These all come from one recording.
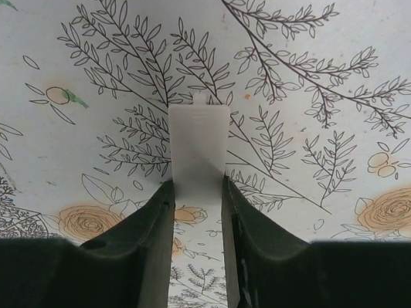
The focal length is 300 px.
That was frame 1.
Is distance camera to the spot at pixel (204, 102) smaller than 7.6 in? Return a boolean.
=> True
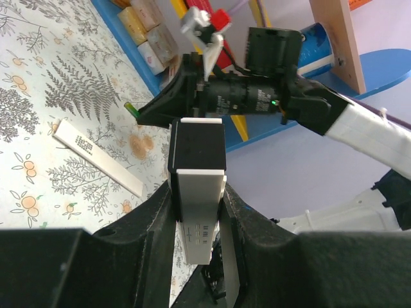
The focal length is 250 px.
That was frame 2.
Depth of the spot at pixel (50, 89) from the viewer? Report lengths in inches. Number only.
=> 11.7
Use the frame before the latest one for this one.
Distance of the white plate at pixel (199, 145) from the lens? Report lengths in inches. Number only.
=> 5.1
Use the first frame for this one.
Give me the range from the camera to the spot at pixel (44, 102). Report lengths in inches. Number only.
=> 4.5
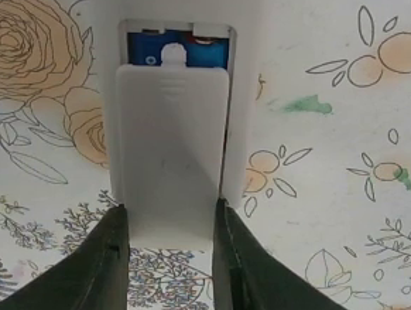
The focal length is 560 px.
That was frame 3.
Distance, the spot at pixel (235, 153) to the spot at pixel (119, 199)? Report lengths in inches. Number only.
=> 1.3
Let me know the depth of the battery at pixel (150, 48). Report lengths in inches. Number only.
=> 4.5
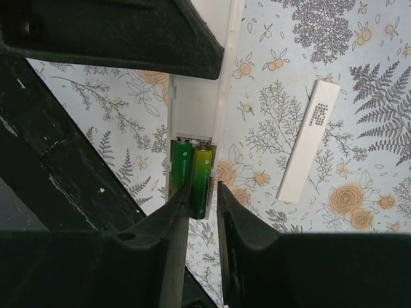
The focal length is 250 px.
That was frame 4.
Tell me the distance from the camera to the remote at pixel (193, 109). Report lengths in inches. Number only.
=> 4.8
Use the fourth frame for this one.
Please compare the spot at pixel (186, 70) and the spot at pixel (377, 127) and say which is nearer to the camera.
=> spot at pixel (186, 70)
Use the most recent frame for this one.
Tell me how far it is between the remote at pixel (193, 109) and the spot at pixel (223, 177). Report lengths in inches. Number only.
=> 7.9
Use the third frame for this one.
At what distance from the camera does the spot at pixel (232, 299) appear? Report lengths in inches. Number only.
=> 3.6
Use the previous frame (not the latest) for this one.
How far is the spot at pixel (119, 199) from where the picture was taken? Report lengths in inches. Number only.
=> 5.8
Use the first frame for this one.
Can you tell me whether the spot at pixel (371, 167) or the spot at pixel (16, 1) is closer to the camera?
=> spot at pixel (16, 1)
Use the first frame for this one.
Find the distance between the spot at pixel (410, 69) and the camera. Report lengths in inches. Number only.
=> 4.3
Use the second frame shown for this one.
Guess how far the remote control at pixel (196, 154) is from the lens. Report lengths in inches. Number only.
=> 3.9
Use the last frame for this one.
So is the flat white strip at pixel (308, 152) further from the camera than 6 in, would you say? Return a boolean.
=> True
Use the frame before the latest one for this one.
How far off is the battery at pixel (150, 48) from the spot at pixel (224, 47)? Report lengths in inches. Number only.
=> 0.6
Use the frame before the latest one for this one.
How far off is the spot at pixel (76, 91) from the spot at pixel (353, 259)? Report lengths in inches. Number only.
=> 4.6
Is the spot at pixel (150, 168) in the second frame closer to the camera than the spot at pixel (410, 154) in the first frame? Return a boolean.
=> False
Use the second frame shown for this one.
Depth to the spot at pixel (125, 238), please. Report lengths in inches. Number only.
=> 2.6
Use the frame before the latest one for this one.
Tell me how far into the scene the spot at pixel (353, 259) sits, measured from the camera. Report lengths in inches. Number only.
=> 8.0
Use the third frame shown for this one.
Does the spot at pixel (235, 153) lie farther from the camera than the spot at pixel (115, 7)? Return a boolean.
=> True
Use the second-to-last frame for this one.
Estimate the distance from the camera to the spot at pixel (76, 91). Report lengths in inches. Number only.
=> 6.0
